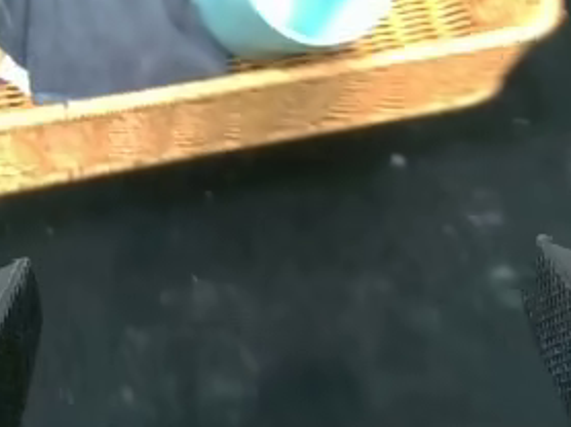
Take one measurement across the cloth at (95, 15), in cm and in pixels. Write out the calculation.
Real size ≈ 9.7 cm
Edges: (5, 15), (196, 15)
Size in the image = 196 - 5 = 191 px
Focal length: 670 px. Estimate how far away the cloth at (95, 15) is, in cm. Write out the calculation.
Depth = focal length · real size / size in the image = 670 · 9.7 / 191 = 34.0 cm
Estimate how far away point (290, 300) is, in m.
0.36
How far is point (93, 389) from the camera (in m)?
0.34
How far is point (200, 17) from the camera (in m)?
0.35
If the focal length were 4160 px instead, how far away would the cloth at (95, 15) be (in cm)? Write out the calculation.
Depth = focal length · real size / size in the image = 4160 · 9.7 / 191 = 211.3 cm
